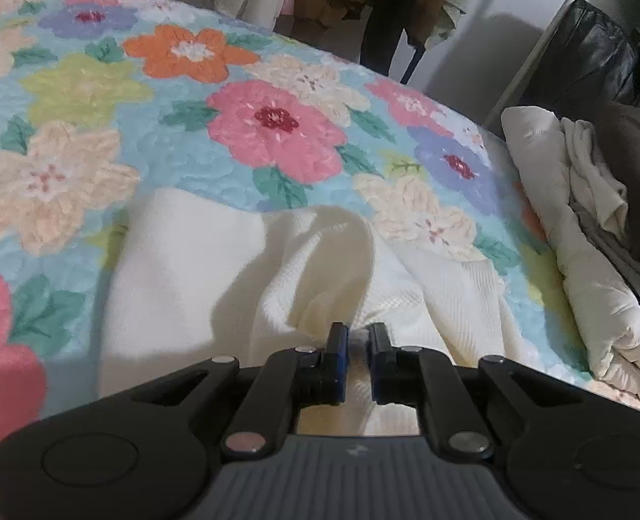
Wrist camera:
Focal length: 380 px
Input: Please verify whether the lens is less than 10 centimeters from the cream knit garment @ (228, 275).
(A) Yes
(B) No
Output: (B) No
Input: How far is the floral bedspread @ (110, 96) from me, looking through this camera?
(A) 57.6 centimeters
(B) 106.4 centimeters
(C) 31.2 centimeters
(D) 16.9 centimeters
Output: (C) 31.2 centimeters
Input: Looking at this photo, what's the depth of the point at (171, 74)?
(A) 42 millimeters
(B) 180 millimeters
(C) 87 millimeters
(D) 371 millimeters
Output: (D) 371 millimeters
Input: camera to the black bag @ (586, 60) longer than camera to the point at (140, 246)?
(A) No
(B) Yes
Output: (B) Yes
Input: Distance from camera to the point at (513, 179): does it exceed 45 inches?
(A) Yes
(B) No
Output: (B) No
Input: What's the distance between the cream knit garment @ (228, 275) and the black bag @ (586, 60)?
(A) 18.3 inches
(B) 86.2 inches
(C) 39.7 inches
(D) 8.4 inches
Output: (C) 39.7 inches
